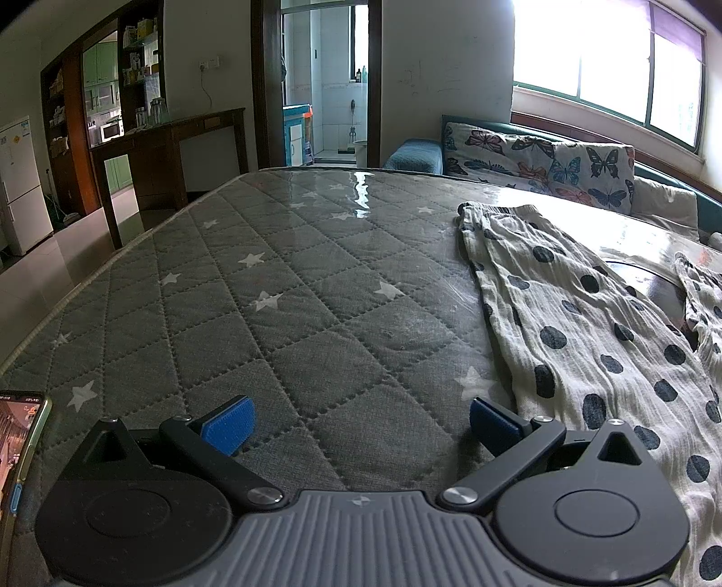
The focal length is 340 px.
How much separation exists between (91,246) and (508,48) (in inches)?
127.03

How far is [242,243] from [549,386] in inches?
10.88

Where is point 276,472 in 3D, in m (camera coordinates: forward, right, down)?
(0.127, -0.036, 0.063)

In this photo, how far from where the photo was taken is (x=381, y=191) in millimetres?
425

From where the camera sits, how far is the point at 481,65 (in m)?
1.42

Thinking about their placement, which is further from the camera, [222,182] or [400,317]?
[222,182]

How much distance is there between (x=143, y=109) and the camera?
148.3 cm

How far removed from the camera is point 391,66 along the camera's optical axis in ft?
5.04

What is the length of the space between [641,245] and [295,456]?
503 millimetres

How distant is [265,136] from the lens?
6.444ft

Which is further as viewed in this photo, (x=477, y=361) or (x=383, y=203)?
(x=383, y=203)

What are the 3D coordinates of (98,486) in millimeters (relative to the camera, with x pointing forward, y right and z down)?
(51, -59, 37)

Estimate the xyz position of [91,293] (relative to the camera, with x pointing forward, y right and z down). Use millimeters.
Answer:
(232, -246, -24)

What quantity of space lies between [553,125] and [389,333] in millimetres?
2275

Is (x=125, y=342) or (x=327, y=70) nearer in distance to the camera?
(x=125, y=342)

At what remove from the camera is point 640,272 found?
0.28 meters

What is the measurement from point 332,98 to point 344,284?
4.19 metres

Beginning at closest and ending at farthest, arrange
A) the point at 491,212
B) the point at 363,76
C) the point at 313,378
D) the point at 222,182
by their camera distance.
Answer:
the point at 313,378 < the point at 491,212 < the point at 222,182 < the point at 363,76

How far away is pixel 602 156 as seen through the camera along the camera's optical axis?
1335mm

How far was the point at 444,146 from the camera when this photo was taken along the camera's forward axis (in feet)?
5.14

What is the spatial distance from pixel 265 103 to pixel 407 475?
2.34 metres

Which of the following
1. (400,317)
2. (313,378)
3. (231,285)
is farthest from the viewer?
(231,285)

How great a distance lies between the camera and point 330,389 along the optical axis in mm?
165
